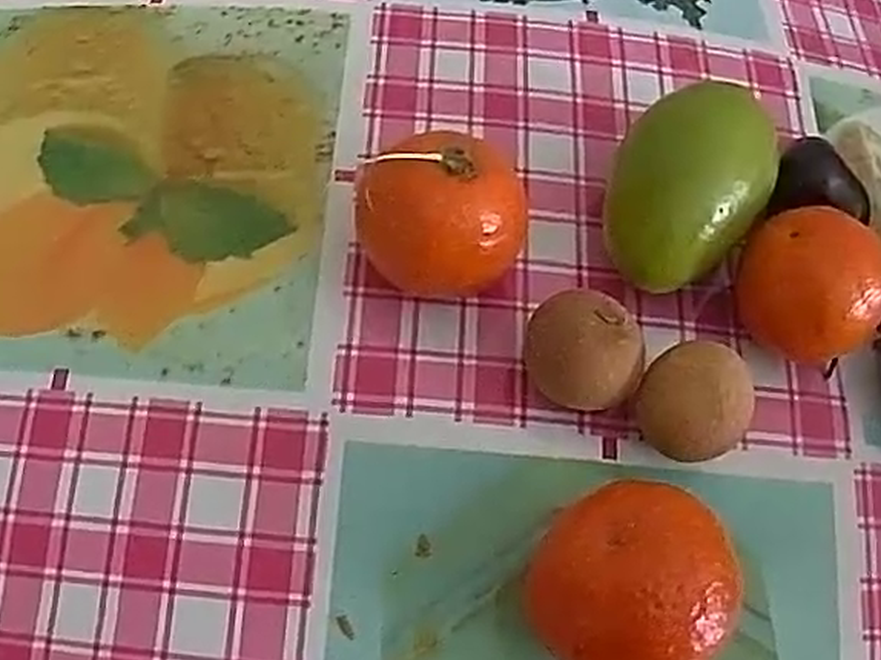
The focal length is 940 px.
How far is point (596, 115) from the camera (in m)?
0.233
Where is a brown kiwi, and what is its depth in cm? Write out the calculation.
Location: (692, 398)
Opposite edges: (695, 341), (695, 461)
Size in pixels = 461 − 341 = 120 px
Real size ≈ 2.5 cm
Depth = focal length × real size / size in pixels = 940 × 2.5 / 120 = 19.6 cm
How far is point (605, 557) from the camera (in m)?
0.166
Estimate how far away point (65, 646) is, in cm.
18.9
